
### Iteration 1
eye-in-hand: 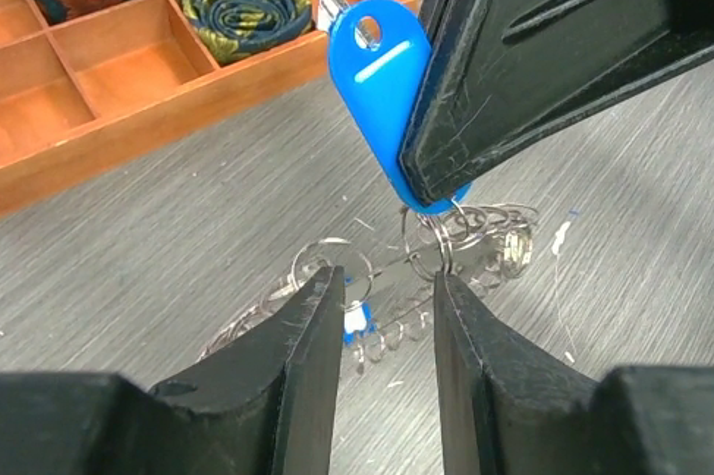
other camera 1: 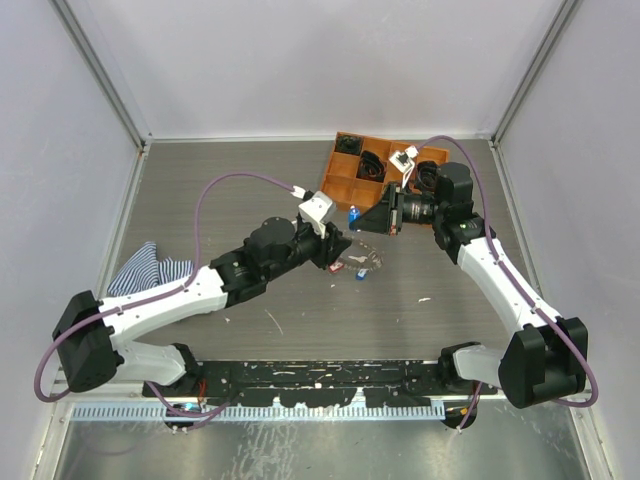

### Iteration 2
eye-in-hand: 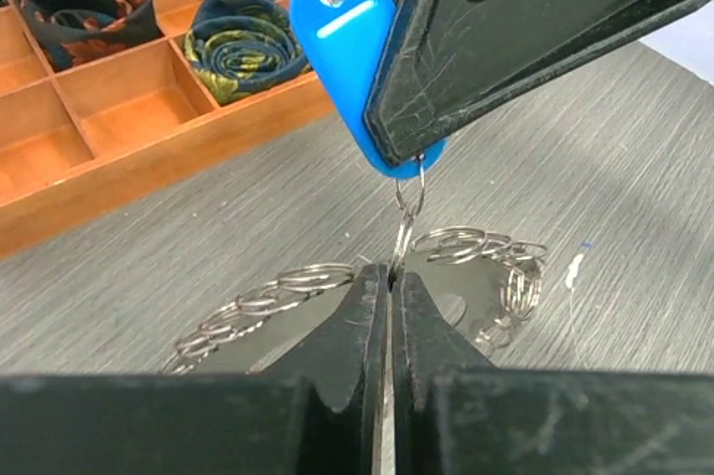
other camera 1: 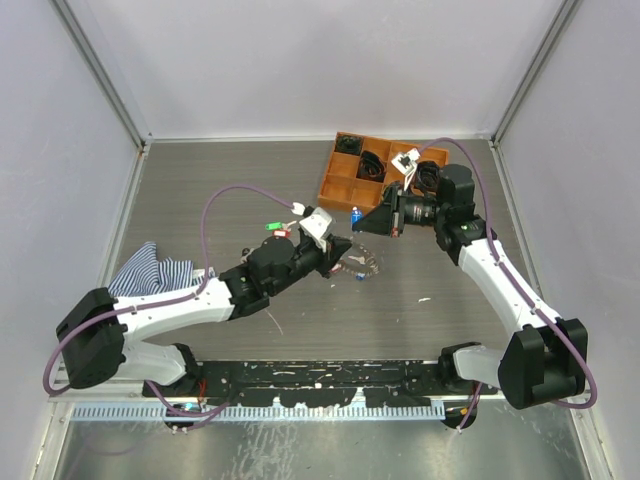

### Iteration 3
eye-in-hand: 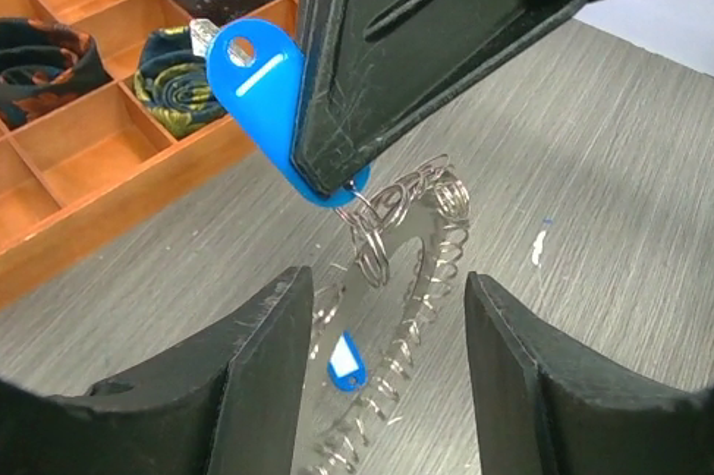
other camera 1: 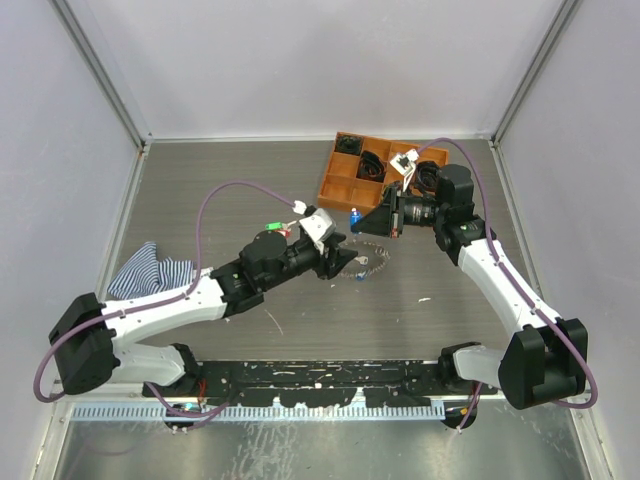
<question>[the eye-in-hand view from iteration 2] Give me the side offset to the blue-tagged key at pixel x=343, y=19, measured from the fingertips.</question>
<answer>0.008 meters to the left.</answer>
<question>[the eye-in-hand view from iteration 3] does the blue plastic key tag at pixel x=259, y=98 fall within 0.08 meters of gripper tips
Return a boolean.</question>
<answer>True</answer>
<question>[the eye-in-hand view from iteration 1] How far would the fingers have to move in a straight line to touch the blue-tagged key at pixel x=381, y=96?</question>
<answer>Approximately 0.054 meters.</answer>
